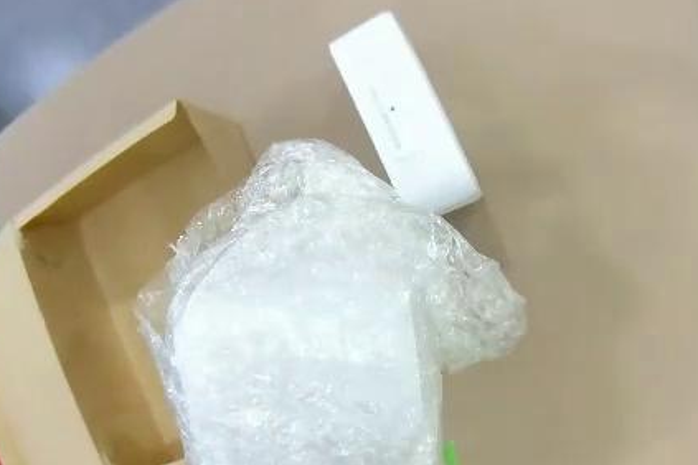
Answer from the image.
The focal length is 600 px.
For the bare white clock at <405, 111>, the width is 4.9 cm.
The segment joining the bare white clock at <405, 111> and the box at <76, 333> has a length of 31.6 cm.
Of the box at <76, 333> and the bare white clock at <405, 111>, the one farther from the camera is the box.
